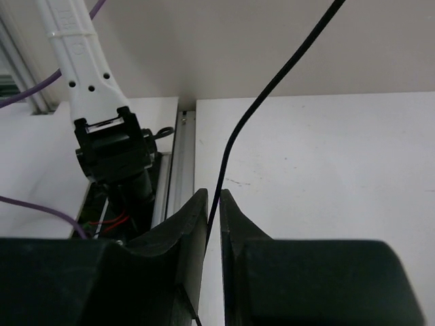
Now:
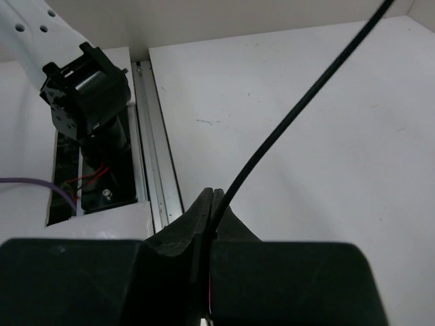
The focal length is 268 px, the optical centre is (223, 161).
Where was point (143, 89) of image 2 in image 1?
[183, 139]
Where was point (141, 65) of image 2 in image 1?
[186, 115]
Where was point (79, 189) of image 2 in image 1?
[97, 233]
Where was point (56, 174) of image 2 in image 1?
[82, 213]
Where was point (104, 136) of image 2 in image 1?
[129, 186]
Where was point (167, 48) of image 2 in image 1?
[214, 101]
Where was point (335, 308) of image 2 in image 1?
on the gripper
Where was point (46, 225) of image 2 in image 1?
hidden
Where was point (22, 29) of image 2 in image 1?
[73, 85]
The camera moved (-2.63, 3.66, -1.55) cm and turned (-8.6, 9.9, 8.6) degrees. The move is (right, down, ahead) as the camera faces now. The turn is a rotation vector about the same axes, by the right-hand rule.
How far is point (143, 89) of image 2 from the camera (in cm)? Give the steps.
In image 1: (183, 139)
Lens distortion: small
Without the rotation = (183, 139) rotated by (8.6, -9.9, -8.6) degrees = (126, 106)
Shift in x = 126 - 143 = -17 px
Pixels from centre = 126 - 223 = -97 px
Depth = (focal length * move right - pixels from centre * move ahead) / shift = (268 * (-2.63) - (-97) * (-1.55)) / (-17) = (-704.84 - 150.35) / (-17) = -855.19 / (-17) = 50.3 cm
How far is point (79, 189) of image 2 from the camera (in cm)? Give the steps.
In image 1: (97, 233)
Lens distortion: small
Without the rotation = (97, 233) rotated by (8.6, -9.9, -8.6) degrees = (51, 219)
Shift in y = 219 - 189 = 30 px
Pixels from centre = 219 - 161 = 58 px
Depth = (focal length * move down - pixels from centre * move ahead) / shift = (268 * 3.66 - 58 * (-1.55)) / 30 = (980.88 - (-89.9)) / 30 = 1070.78 / 30 = 35.7 cm
